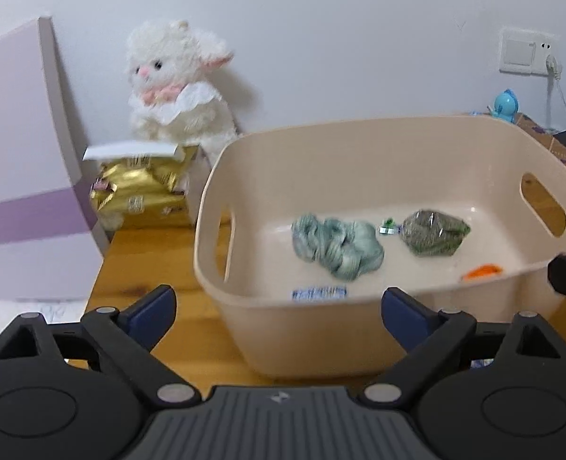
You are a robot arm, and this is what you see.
distance camera the spot at column 201, row 185

447 mm

depth from camera for the spot at column 377, row 385

65 mm

Depth to the spot at column 414, row 329, please.

112 mm

For the log: distance between the spot at column 147, row 33 and the spot at column 249, row 46?

176 mm

For my depth test, please say which of the spot at column 147, row 33 and the spot at column 249, row 46 is the farther object.

the spot at column 249, row 46

What distance separates the spot at column 46, row 34 from the camera?

424 mm

What's the depth of the spot at column 529, row 106 in this frame?

594 mm

